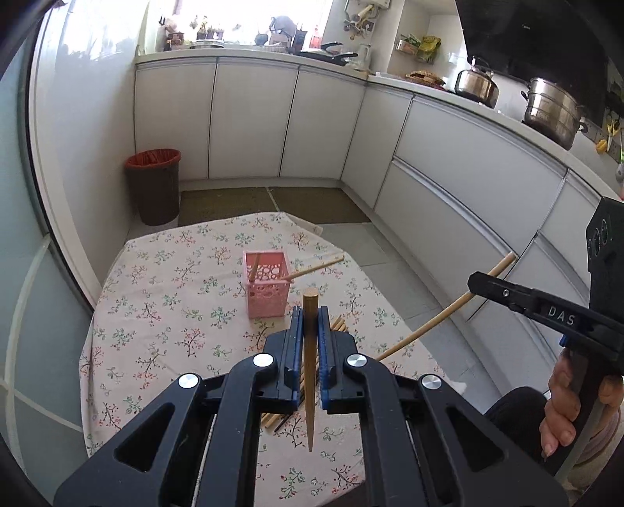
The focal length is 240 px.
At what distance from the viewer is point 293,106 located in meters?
1.048

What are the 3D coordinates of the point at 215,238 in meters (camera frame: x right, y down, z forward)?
(-0.231, -0.039, 0.539)

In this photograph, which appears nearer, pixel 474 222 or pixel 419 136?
pixel 474 222

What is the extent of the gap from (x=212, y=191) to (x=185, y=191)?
6.30 inches

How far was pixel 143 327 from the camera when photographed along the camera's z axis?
338 millimetres

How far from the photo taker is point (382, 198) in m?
1.138

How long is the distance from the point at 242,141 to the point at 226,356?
42.16 inches

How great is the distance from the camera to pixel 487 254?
25.62 inches

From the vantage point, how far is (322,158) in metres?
1.326

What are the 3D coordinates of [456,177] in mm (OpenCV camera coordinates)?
(527, -284, 728)

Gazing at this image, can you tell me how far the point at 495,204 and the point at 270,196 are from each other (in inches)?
42.79

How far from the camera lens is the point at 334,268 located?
0.560 metres

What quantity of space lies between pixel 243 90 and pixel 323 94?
41.2 cm

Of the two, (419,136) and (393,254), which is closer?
(419,136)

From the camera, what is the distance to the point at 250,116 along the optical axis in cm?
100.9

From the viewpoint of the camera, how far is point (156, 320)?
0.357 metres

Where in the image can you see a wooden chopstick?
[310,351]

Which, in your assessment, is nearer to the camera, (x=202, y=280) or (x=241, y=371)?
(x=241, y=371)

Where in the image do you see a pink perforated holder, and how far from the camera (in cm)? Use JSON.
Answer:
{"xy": [267, 288], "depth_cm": 37.1}

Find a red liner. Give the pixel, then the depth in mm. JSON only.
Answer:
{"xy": [153, 158], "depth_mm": 880}

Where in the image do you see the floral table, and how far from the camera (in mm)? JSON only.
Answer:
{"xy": [164, 312], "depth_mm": 374}
